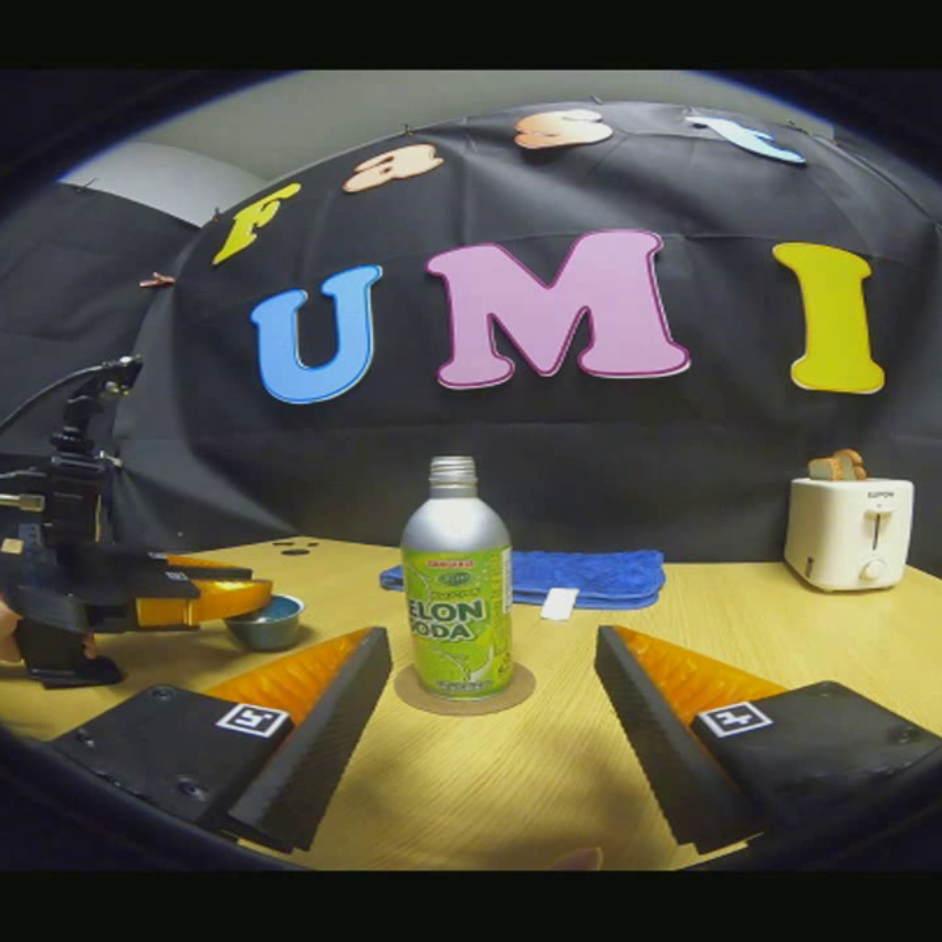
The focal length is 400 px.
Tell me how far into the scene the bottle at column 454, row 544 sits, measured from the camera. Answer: I'd estimate 215 millimeters.
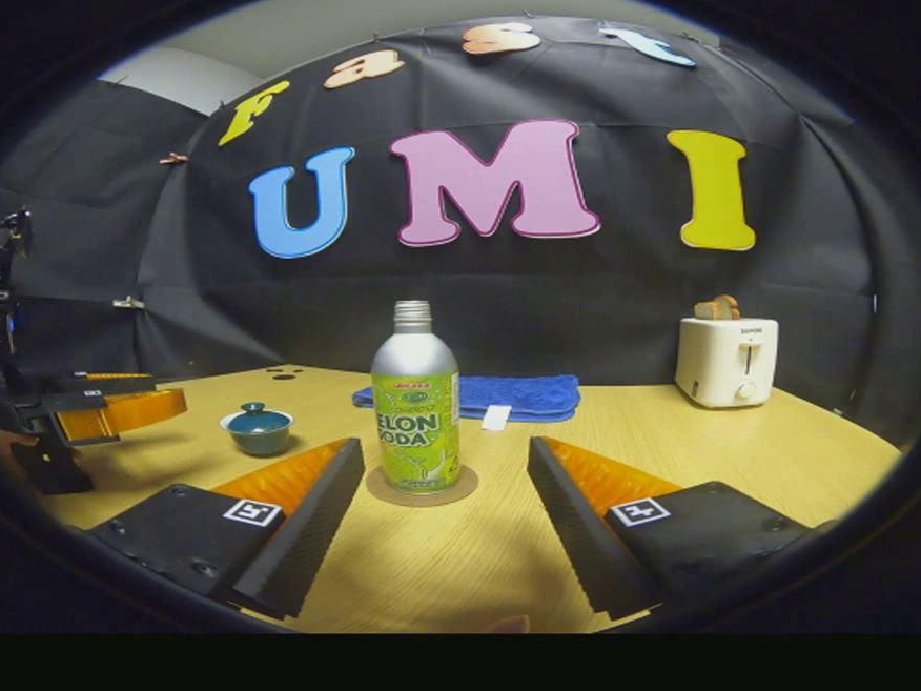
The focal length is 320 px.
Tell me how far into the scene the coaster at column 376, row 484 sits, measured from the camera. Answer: I'd estimate 256 millimeters.
